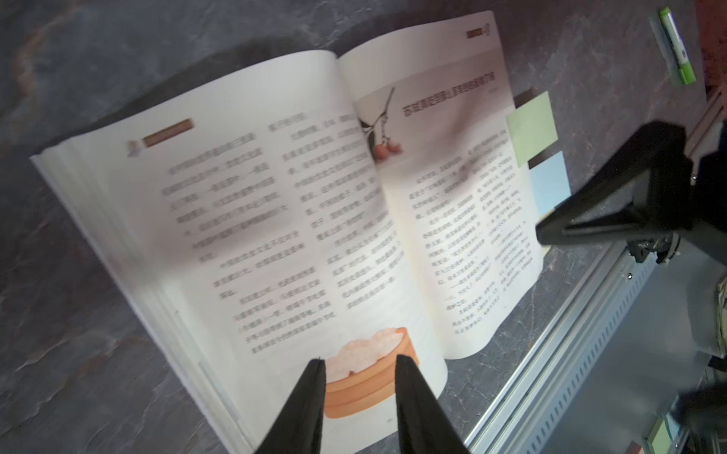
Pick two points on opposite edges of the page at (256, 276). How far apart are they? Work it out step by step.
Actual size ≈ 15.5 cm
Opposite edges: (172, 311), (392, 222)
Apparent size = √((392 − 172)² + (311 − 222)²) = 237 px
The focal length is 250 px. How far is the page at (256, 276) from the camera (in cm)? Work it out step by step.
Distance from the camera = focal length × actual size / apparent size = 250 × 15.5 / 237 = 16.4 cm
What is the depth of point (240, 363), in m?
0.18
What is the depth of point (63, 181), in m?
0.14
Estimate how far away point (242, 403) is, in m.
0.18
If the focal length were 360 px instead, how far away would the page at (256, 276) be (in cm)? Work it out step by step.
Distance from the camera = focal length × actual size / apparent size = 360 × 15.5 / 237 = 23.5 cm
